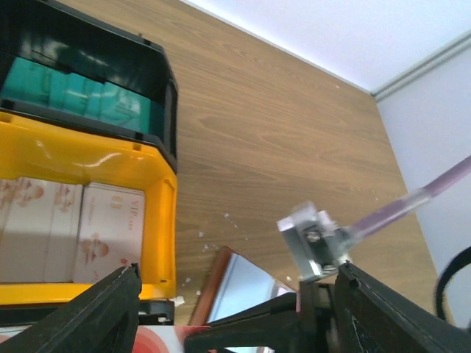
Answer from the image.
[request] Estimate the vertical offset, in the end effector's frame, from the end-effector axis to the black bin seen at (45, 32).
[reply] Up: 8.1 cm
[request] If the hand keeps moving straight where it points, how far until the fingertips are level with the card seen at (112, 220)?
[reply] Around 15.4 cm
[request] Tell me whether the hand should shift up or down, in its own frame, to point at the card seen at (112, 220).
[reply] Down
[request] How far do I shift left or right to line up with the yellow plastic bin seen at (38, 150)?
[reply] Left: 15.2 cm
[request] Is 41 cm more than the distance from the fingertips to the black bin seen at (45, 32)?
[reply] Yep
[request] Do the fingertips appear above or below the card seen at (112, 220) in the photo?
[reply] Below
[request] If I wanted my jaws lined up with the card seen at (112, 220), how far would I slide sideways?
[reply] Left: 11.5 cm
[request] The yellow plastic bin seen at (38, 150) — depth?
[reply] Around 22.0 cm
